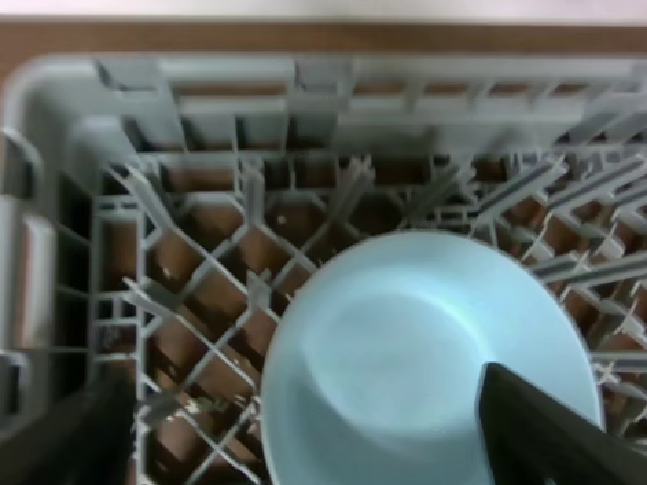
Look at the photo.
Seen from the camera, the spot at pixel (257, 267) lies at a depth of 29 centimeters.
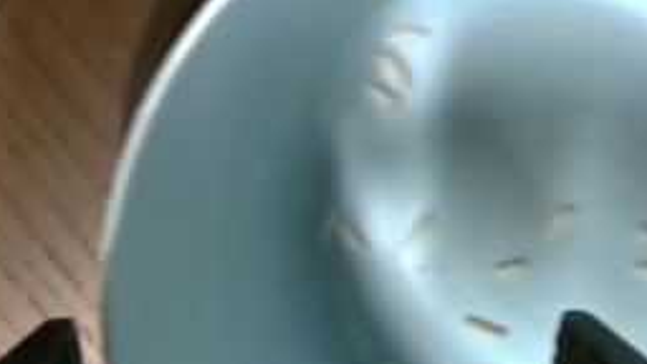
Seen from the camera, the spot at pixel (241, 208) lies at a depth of 13 centimeters.
